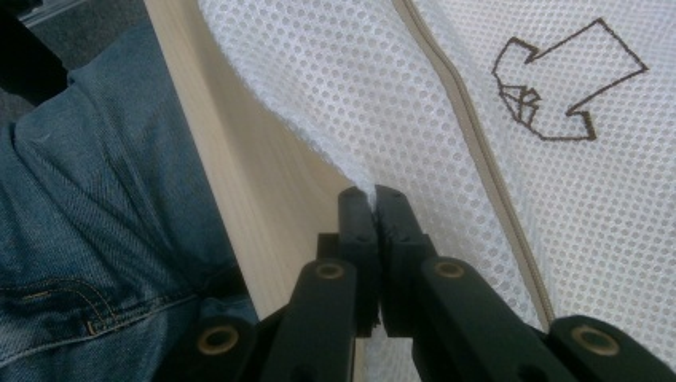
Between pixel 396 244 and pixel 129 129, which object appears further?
pixel 129 129

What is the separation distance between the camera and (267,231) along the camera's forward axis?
16.4 cm

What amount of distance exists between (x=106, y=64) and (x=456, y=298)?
0.288 metres

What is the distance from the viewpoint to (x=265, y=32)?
108 millimetres

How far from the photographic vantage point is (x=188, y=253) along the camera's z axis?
0.259 metres

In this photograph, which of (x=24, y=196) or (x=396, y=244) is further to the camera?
(x=24, y=196)

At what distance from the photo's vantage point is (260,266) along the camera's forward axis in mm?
160

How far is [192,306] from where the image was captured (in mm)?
246

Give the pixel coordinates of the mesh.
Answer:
(351,96)

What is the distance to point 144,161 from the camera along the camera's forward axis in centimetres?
23.4

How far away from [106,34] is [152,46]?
111.0 cm

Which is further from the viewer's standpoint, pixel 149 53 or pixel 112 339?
pixel 149 53

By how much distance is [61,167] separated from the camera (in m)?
0.228

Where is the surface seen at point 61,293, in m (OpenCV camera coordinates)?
(-0.156, 0.058, 0.194)

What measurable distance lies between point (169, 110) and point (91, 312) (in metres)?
0.134

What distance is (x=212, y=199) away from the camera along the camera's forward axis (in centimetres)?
24.9

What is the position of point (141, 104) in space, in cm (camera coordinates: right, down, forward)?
(-13.4, -5.9, 23.6)

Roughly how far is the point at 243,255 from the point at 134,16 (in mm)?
1252
